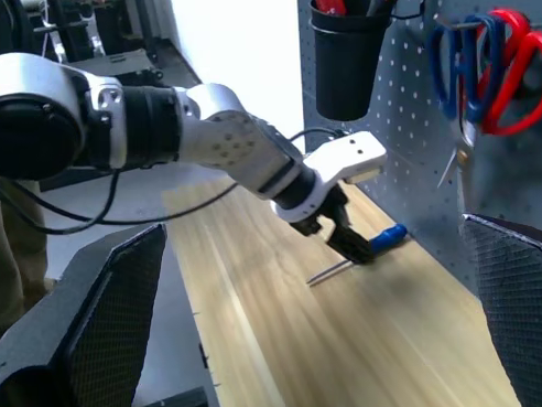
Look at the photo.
Query: Which of the point at column 375, row 257 and the point at column 369, row 169 is the camera farther from?
Result: the point at column 375, row 257
Query: how far apart the black cup located at column 353, row 47 and the point at column 29, row 81
Result: 293 mm
Query: Checking: how far is the point at column 133, row 94 from my camera right now?
Result: 320 mm
Query: Compare the depth of the black cup located at column 353, row 47 and the point at column 29, row 81; which is closer to the camera?
Result: the point at column 29, row 81
Query: The point at column 506, row 210 or the point at column 522, row 361, which one's closer?
Result: the point at column 522, row 361
